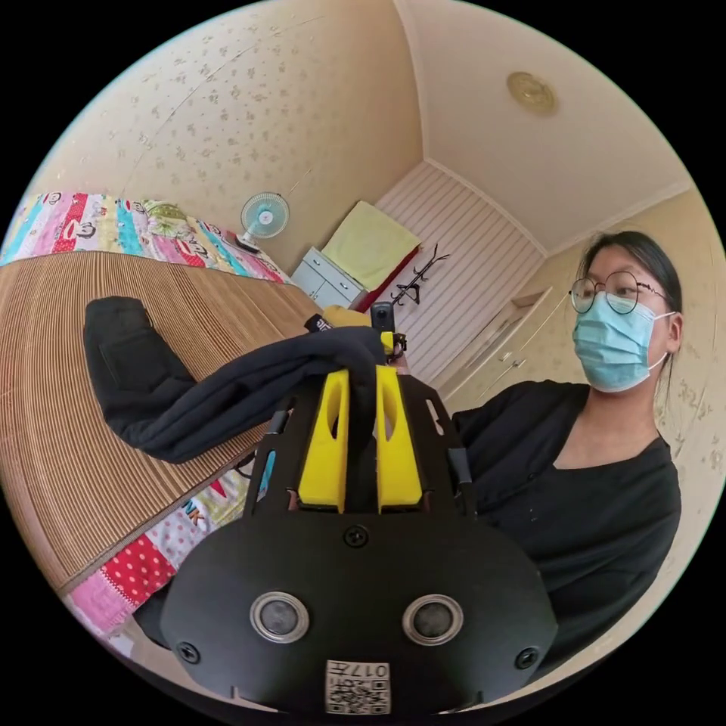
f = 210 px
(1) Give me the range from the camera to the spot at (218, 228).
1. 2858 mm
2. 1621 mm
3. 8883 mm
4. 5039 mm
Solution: 2. 1621 mm
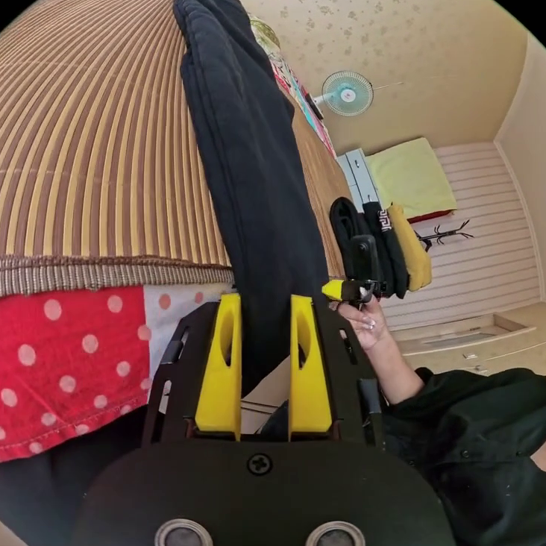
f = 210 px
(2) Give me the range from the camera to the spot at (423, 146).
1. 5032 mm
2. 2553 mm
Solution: 2. 2553 mm
